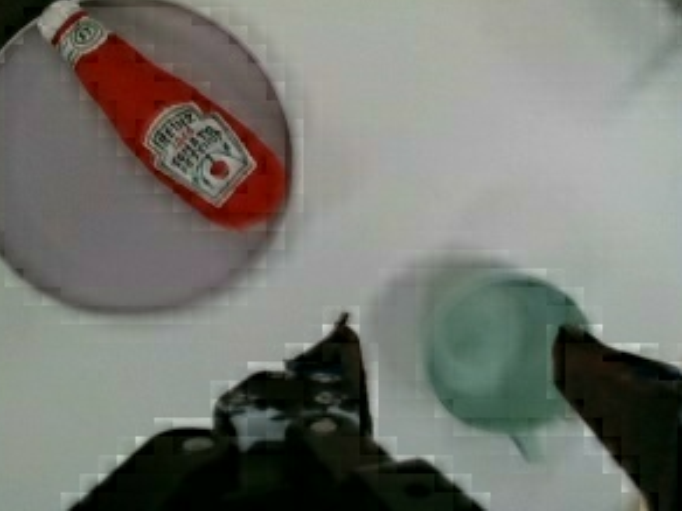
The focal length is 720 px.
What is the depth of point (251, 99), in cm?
52.2
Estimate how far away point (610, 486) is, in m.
0.550
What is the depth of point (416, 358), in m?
0.540
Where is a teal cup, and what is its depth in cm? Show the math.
Location: (503, 383)
Opposite edges: (476, 425), (516, 271)
Apparent size = √((516 - 476)² + (425 - 271)²) = 159 px
Actual size ≈ 11.7 cm
Distance = focal length × actual size / apparent size = 720 × 11.7 / 159 = 53.0 cm
